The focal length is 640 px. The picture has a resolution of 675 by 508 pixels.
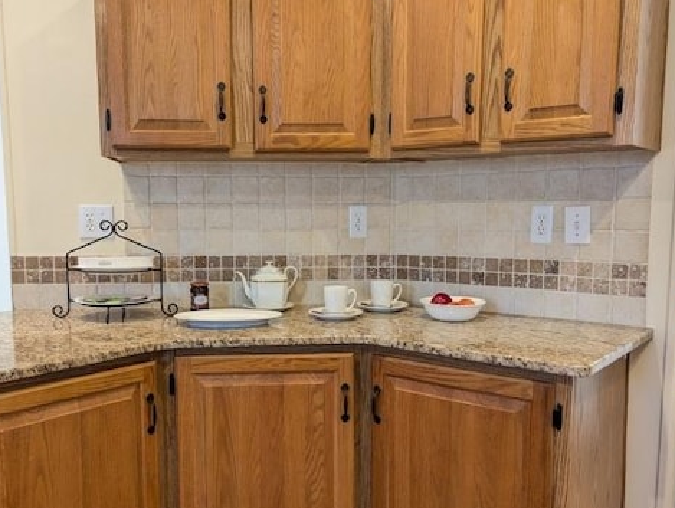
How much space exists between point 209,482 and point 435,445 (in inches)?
25.7

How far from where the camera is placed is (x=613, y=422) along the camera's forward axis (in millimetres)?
1880

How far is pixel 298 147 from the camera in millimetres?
2077

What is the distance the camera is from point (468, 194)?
2.31 m

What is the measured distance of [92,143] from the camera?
2265 millimetres

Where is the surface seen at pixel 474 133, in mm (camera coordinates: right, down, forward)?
(400, -354, 1934)

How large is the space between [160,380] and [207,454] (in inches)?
10.1

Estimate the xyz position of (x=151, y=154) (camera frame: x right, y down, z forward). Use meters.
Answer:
(-0.60, -0.32, 2.06)

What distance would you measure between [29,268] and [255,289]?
0.81m

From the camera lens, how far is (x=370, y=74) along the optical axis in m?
2.11

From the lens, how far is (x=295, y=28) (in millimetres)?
2051

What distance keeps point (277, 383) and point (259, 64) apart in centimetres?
100

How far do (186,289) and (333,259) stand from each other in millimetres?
559

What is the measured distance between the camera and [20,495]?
144 centimetres

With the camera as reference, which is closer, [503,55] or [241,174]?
[503,55]

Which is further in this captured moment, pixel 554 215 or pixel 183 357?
pixel 554 215

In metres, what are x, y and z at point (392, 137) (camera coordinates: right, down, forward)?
(0.17, -0.37, 2.11)

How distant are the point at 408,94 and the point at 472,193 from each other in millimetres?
456

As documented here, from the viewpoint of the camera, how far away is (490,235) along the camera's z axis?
2.27 m

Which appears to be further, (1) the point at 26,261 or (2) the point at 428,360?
(1) the point at 26,261

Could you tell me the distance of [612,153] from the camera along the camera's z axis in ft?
6.51
